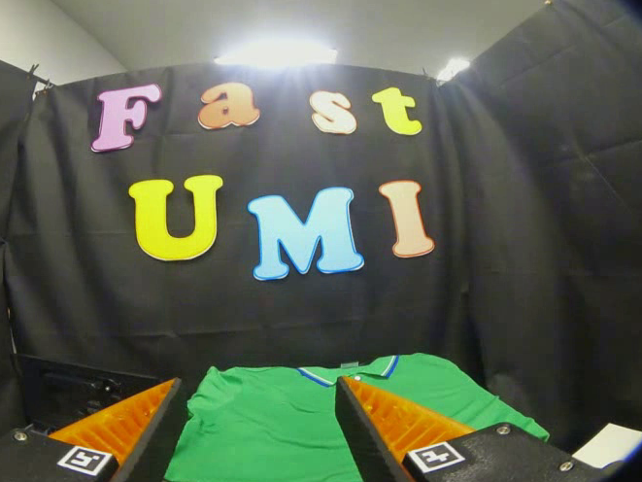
Find which of the point at (191, 24) and the green shirt located at (268, 436) lies farther from the camera.
a: the green shirt located at (268, 436)
b: the point at (191, 24)
Answer:
b
Estimate the distance between the camera and the point at (139, 125).
a: 1942 millimetres
b: 499 millimetres
c: 985 millimetres
Answer:
c
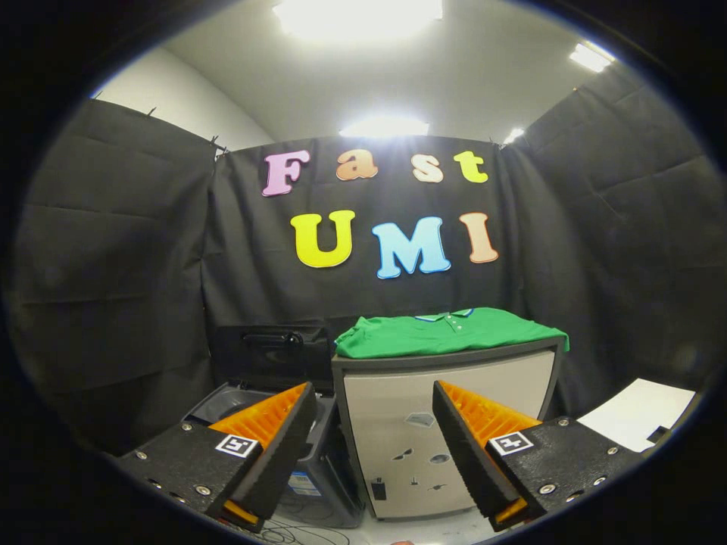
Find which of the point at (360, 147) and the green polo shirt located at (444, 331) lies farther from the camera.
a: the point at (360, 147)
b: the green polo shirt located at (444, 331)
Answer:
a
Estimate the distance between the camera and the pale cabinet located at (417, 446).
a: 1492 millimetres
b: 727 millimetres
c: 354 millimetres
Answer:
c
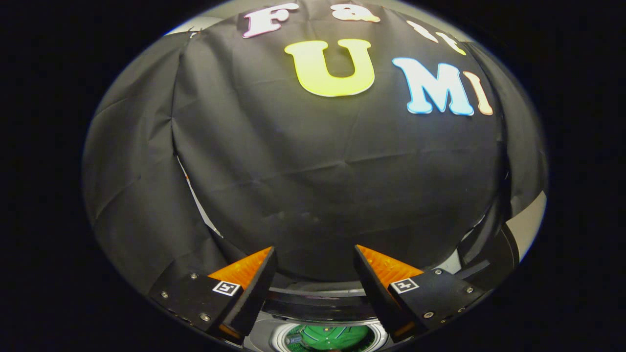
Find which of the point at (227, 204) and the point at (309, 229) lies farther from the camera.
a: the point at (227, 204)
b: the point at (309, 229)
Answer:
b
Estimate the distance between the camera and the black cloth wall located at (313, 161).
a: 536 millimetres
b: 255 millimetres
Answer:
a
